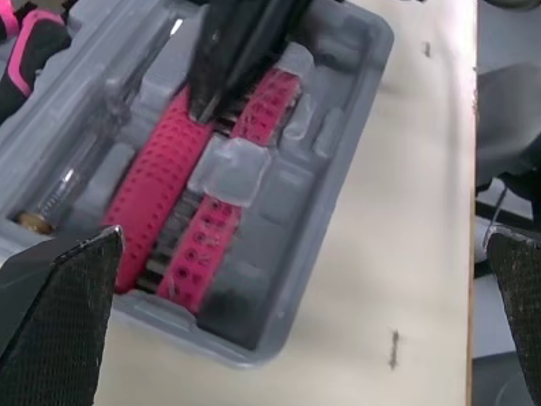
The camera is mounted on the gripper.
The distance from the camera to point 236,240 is 20.9 centimeters.
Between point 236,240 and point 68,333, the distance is 13.4 centimeters.
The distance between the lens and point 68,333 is 7.6 centimeters.
